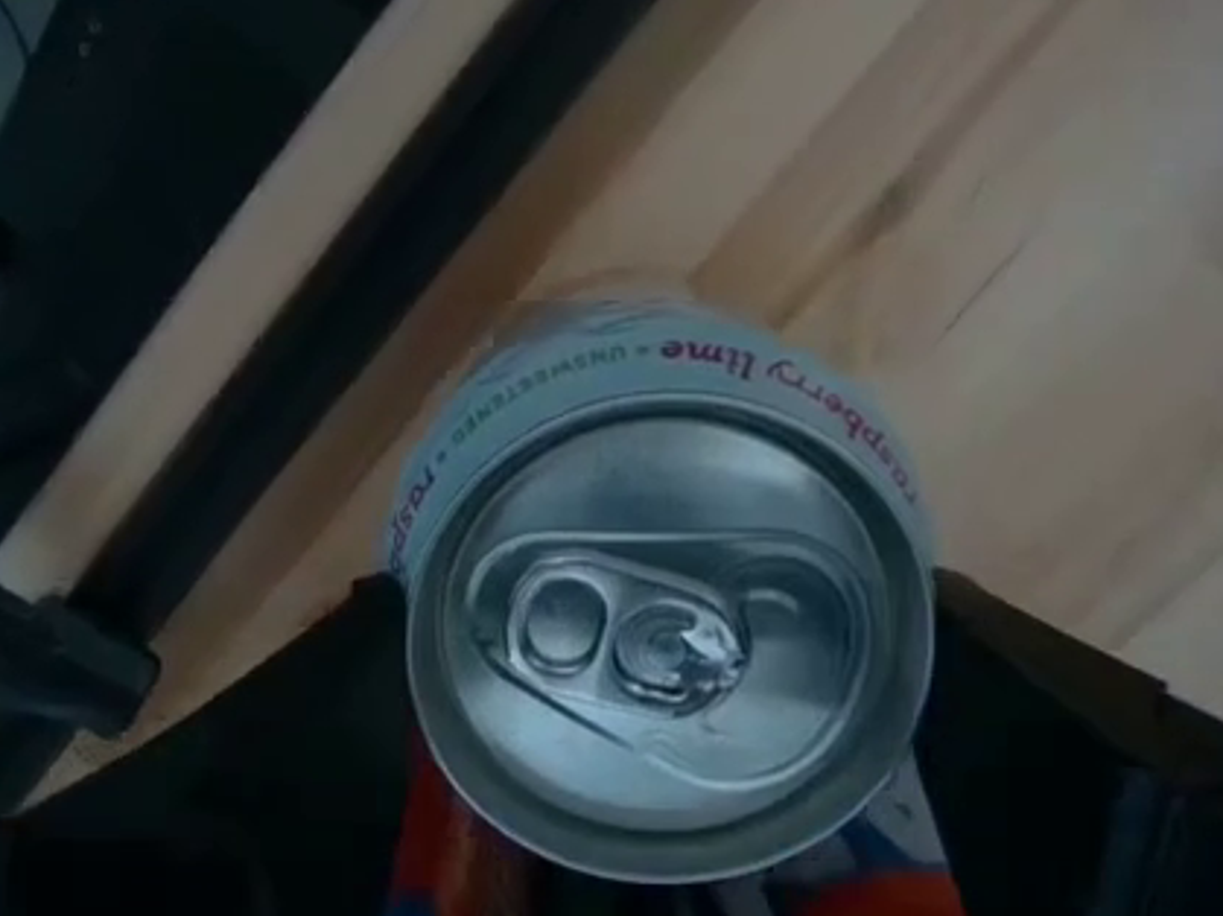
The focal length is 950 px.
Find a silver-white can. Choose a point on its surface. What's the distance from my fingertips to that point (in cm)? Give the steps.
Where the fingertips would meet: at (634, 627), depth: about 11.0 cm
Silver-white can: at (661, 558), depth: about 9.2 cm
Ahead = object depth - fingertip depth = 9.2 - 11.0 = -1.8 cm
Right of the fingertips: about 0.1 cm
Down from the fingertips: about -1.0 cm
Straight-line distance = sqrt(ahead^2 + right^2 + down^2) = sqrt((-1.8)^2 + 0.1^2 + (-1.0)^2) = 2.1 cm
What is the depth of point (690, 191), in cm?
19.9
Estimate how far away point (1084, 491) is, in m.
0.212
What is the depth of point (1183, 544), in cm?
21.4
